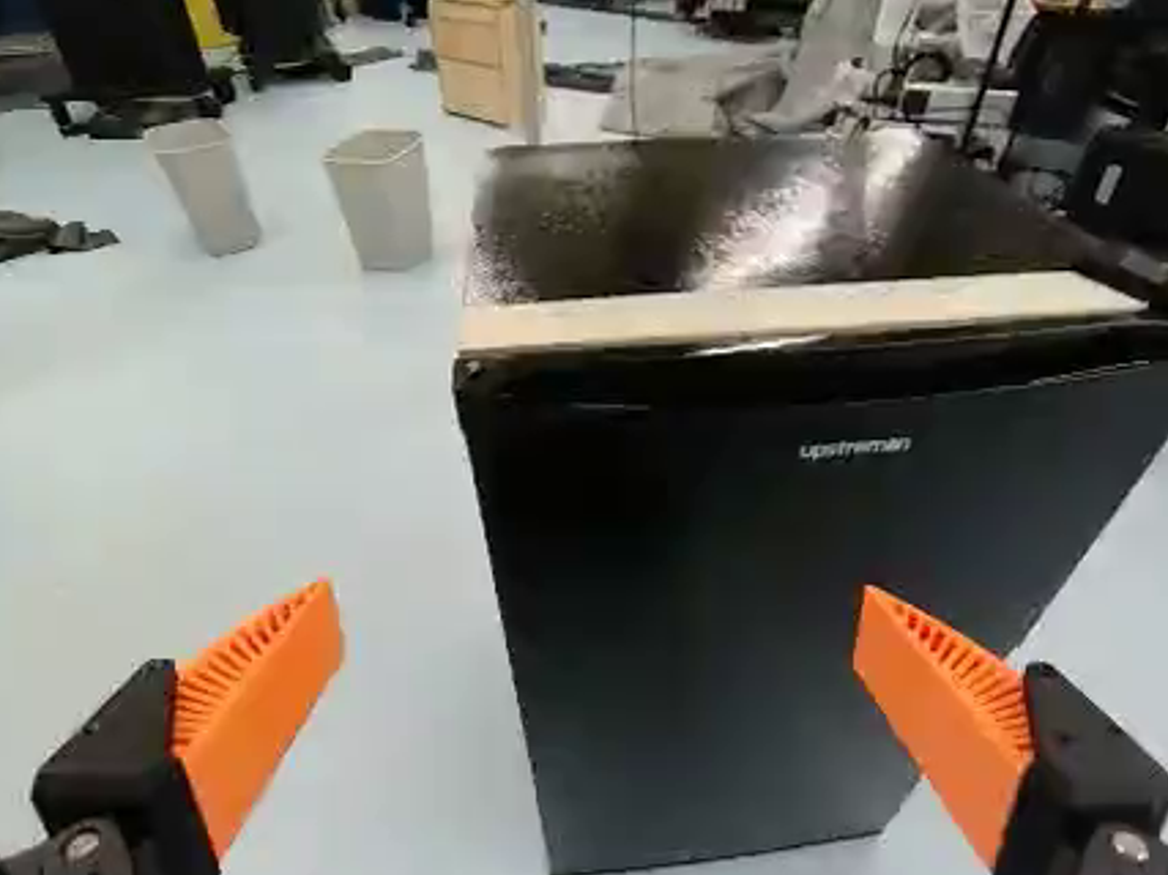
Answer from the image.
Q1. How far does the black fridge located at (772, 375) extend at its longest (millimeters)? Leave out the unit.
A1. 842

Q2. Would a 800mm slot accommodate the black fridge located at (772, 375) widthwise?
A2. Yes

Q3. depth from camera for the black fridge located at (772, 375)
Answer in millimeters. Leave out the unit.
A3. 376

